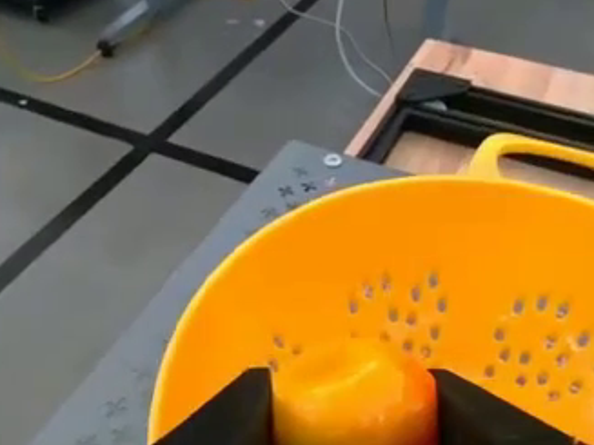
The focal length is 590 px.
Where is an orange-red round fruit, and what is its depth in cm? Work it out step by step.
Location: (355, 402)
Endpoints: (275, 432), (436, 432)
Span in pixels = 436 - 275 = 161 px
Physical span ≈ 2.4 cm
Distance from the camera = focal length × physical span / span in pixels = 590 × 2.4 / 161 = 8.8 cm
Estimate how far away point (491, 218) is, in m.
0.18
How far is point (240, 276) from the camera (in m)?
0.16
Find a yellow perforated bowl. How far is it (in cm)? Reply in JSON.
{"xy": [524, 284], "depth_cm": 18.3}
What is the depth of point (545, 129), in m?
0.55
